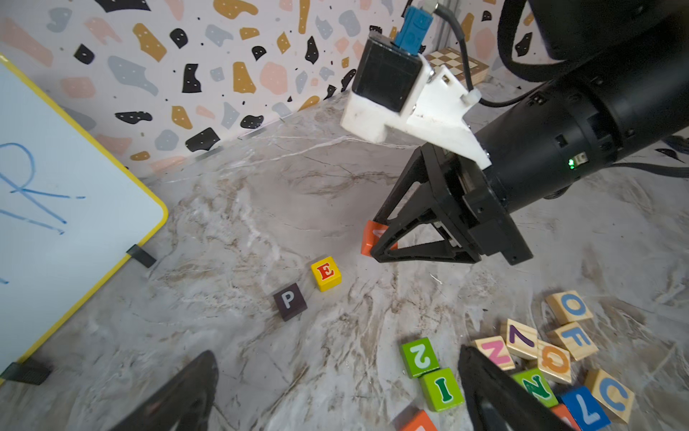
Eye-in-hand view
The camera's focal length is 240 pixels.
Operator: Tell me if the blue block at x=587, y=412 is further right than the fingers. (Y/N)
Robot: Y
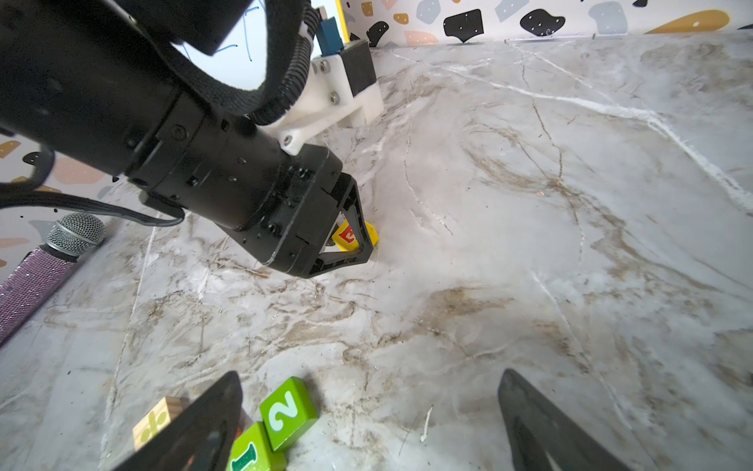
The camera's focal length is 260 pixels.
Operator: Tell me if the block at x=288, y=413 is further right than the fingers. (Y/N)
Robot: N
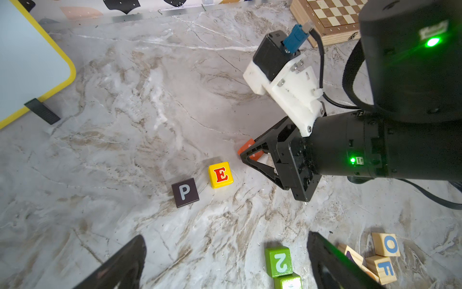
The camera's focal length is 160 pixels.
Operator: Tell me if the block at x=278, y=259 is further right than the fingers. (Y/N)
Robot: Y
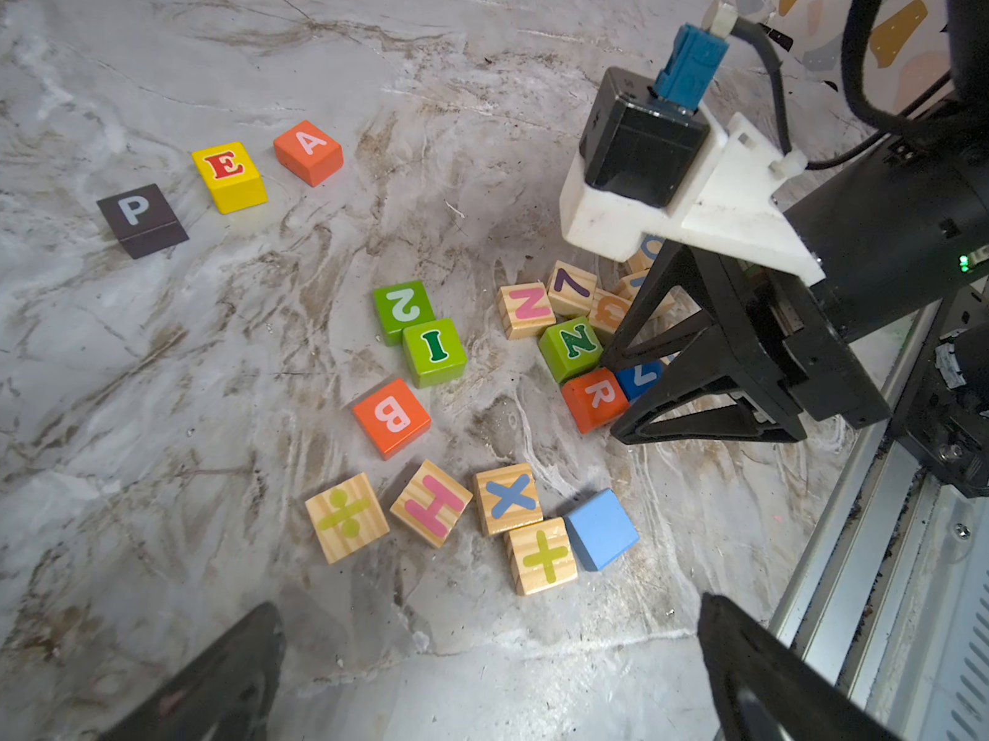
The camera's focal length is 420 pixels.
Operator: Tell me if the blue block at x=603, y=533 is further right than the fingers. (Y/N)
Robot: Y
